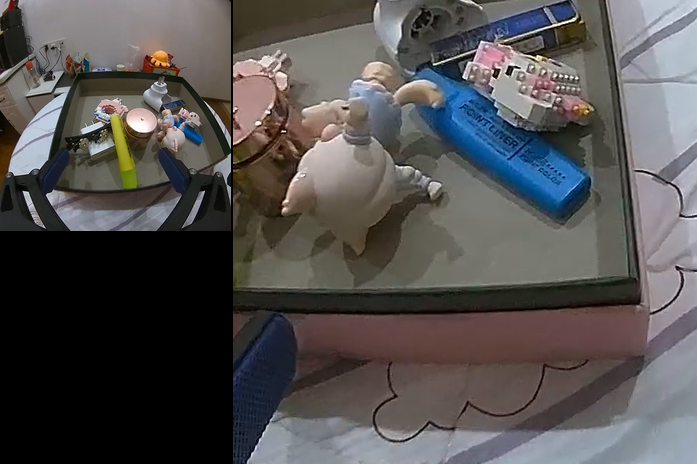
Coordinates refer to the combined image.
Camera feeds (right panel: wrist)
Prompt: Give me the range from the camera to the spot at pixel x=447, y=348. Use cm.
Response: Approximately 17.9 centimetres.

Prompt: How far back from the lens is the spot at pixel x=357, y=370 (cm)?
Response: I'd say 20.3 centimetres.

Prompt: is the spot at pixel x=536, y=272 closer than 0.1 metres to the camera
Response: No.

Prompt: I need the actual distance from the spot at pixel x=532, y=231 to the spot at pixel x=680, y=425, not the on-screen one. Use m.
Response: They're about 0.095 metres apart.

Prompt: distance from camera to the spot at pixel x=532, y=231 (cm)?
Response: 21.1 centimetres.

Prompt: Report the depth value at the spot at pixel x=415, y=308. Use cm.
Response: Around 15.4 centimetres.

